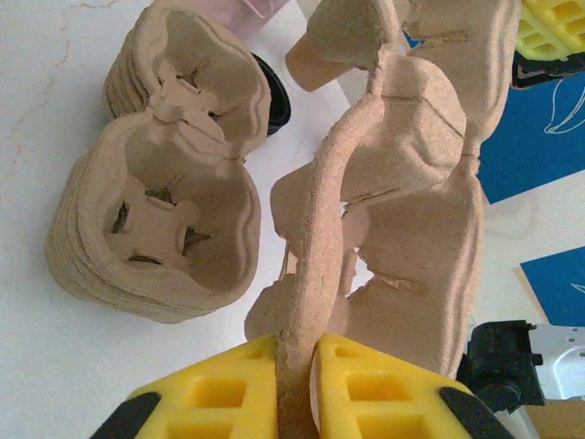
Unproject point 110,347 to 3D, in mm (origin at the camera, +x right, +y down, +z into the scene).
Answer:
(-114, 80, 222)

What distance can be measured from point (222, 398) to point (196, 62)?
276mm

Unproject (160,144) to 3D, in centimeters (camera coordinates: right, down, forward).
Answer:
(-7.9, -4.4, 21.3)

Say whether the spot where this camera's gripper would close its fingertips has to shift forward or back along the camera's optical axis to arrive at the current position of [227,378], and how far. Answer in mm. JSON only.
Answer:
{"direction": "back", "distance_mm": 23}

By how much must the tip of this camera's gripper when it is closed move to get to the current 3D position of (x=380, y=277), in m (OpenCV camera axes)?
(0.035, -0.011, 0.056)

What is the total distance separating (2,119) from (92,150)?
0.10m

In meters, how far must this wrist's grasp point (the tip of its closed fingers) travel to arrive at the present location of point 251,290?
0.24

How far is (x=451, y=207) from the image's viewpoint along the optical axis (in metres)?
0.14

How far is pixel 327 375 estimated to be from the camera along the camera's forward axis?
0.227 feet

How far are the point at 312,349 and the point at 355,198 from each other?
6.5cm

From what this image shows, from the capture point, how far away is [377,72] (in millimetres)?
105

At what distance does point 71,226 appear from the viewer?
0.16m

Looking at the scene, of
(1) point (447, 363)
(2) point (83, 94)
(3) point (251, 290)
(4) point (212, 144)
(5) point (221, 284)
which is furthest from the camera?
(3) point (251, 290)

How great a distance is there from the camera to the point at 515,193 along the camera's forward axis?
63.2 centimetres

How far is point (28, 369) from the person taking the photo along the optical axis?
18.9 cm

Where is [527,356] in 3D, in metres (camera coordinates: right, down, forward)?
(0.245, 0.143, 0.370)

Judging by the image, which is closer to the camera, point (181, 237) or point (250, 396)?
point (250, 396)

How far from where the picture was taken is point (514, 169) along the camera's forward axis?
2.041 feet

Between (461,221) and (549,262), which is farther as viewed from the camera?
(549,262)

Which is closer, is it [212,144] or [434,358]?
[434,358]

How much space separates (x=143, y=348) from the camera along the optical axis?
236mm

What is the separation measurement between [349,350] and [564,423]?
89.2 centimetres

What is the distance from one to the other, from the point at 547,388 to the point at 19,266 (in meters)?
0.47

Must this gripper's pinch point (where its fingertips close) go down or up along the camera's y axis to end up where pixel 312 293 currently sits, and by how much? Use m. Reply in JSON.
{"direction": "up", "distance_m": 0.018}

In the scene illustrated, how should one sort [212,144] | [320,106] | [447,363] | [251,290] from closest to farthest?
[447,363] → [212,144] → [251,290] → [320,106]

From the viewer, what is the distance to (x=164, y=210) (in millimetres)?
236

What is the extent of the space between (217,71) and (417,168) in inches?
9.66
